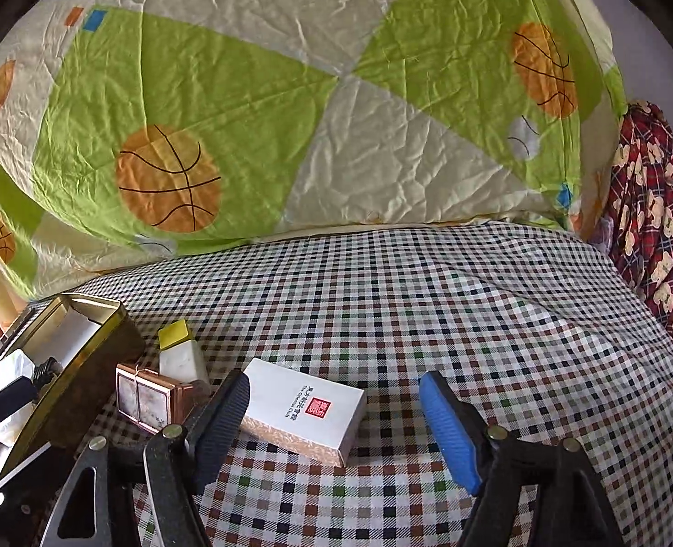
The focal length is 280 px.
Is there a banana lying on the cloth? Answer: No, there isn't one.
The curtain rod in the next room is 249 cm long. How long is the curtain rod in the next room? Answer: The curtain rod is 249 cm long.
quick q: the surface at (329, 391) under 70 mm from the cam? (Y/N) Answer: N
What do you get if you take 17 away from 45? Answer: You get 28.
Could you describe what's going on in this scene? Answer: A dark gripper reaches over a checked cloth where a few small items are gathered, mostly towards the left. Behind them is a wrinkled, colourful fabric with sports balls printed on it, and a patterned red cloth shows at the right edge.
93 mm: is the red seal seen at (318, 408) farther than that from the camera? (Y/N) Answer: Y
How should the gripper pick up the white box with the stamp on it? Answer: Gently by its sides, without crushing it.
